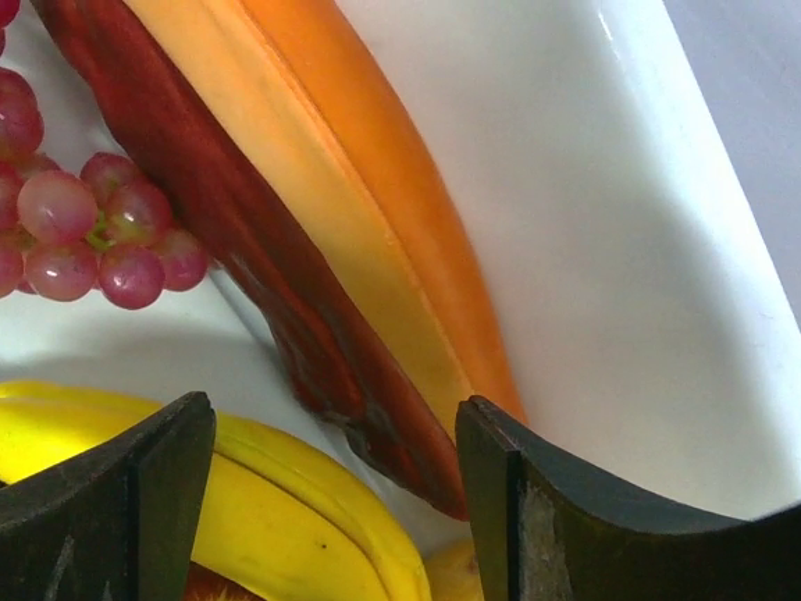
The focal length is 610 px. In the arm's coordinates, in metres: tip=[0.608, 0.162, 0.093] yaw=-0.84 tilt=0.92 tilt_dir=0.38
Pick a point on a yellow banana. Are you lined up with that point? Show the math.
Yellow banana: at (298, 487)
Where the gripper would land if lowered vertically: (256, 378)
Error right in the image ≈ -0.006 m, ignoring height (the point only appears right of the landing spot because of the viewpoint)
Error up in the image ≈ -0.022 m
Image right, in the arm's axes = (cos(yaw), sin(yaw)) = (cos(-0.84), sin(-0.84)) = (0.667, -0.745)
Image up, in the arm's axes = (-sin(yaw), cos(yaw)) = (0.745, 0.667)
Move = error right × image right + error up × image up = -0.006 × (0.667, -0.745) + (-0.022) × (0.745, 0.667) = (-0.020, -0.010) m
Goal = tip + move = (0.608, 0.162) + (-0.020, -0.010) = (0.588, 0.152) m
Distance to move = √((-0.020)² + (-0.010)²) = 0.022 m
Lined up (within 0.02 m)? 0.022 ≥ 0.02, so no
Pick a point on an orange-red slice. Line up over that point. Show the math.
Orange-red slice: at (291, 299)
Where the gripper would land if lowered vertically: (256, 378)
Error right in the image ≈ -0.002 m
Error up in the image ≈ 0.027 m
Image right, in the arm's axes = (cos(yaw), sin(yaw)) = (cos(-0.84), sin(-0.84)) = (0.667, -0.745)
Image up, in the arm's axes = (-sin(yaw), cos(yaw)) = (0.745, 0.667)
Move = error right × image right + error up × image up = -0.002 × (0.667, -0.745) + 0.027 × (0.745, 0.667) = (0.019, 0.019) m
Goal = tip + move = (0.608, 0.162) + (0.019, 0.019) = (0.627, 0.181) m
Distance to move = √(0.019² + 0.019²) = 0.027 m
Lined up to begin with (within 0.02 m)? 0.027 ≥ 0.02, so no
